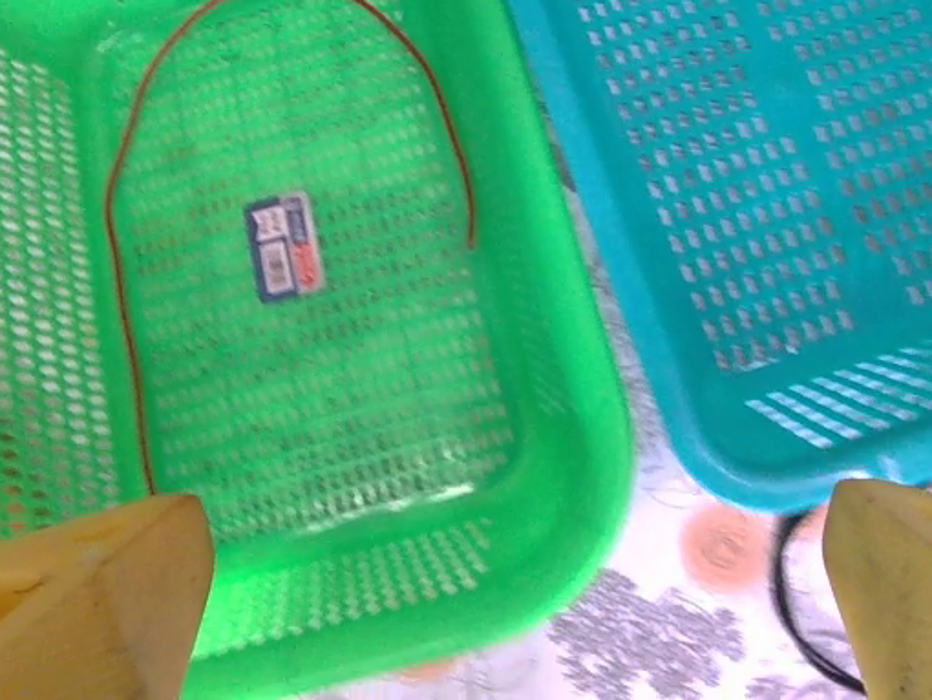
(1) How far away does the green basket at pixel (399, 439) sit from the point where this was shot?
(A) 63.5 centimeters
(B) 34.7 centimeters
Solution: (B)
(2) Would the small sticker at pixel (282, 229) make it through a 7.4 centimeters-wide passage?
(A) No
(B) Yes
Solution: (B)
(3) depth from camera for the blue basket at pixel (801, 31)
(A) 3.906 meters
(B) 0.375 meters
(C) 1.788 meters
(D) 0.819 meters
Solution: (B)
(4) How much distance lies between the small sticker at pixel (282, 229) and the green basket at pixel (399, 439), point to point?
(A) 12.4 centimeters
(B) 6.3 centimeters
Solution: (A)
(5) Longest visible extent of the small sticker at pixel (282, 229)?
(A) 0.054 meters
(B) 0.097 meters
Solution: (A)
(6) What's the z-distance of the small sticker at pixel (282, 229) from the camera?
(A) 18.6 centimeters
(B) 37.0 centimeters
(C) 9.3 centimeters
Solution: (B)
